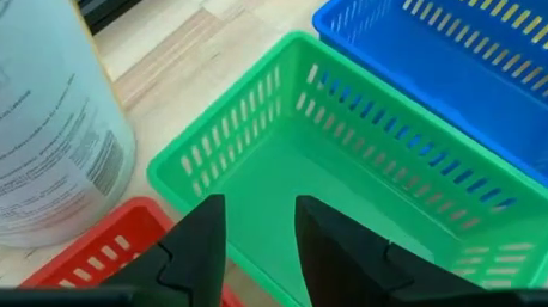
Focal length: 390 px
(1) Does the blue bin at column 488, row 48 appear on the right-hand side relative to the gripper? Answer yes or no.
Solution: yes
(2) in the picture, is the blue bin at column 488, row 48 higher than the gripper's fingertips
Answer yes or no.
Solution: Yes.
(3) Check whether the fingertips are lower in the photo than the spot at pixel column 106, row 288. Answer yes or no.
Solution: No.
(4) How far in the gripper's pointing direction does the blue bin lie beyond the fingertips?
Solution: It's 163 millimeters.
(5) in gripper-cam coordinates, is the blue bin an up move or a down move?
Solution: Up from the camera's view.
